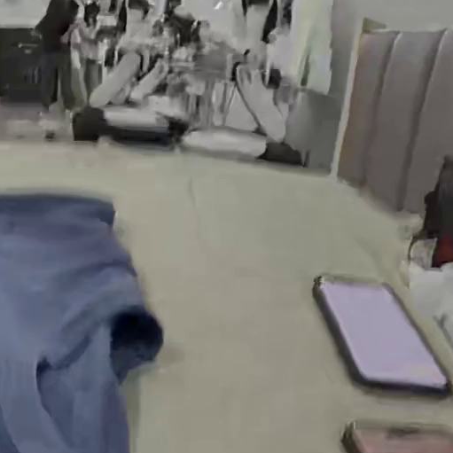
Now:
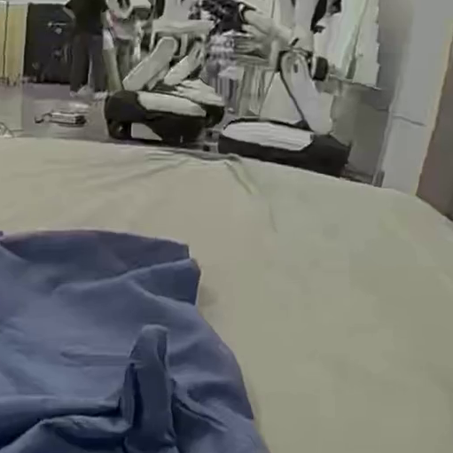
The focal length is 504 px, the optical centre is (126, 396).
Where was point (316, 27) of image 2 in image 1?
[268, 37]
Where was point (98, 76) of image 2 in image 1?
[67, 94]
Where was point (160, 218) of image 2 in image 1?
[97, 184]
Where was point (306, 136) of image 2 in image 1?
[262, 142]
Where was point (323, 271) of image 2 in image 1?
[221, 216]
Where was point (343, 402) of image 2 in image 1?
[210, 278]
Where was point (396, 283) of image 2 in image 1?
[284, 223]
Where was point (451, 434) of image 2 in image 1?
[299, 299]
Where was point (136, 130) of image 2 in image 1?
[102, 143]
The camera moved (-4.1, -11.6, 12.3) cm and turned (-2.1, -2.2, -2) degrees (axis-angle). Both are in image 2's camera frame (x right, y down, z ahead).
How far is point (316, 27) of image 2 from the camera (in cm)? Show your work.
Match in image 1: (268, 37)
Lens distortion: too large to triangulate
Estimated depth ≈ 203.9 cm
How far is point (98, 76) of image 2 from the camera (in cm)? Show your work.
Match in image 1: (67, 94)
Lens distortion: too large to triangulate
Estimated depth ≈ 525.3 cm
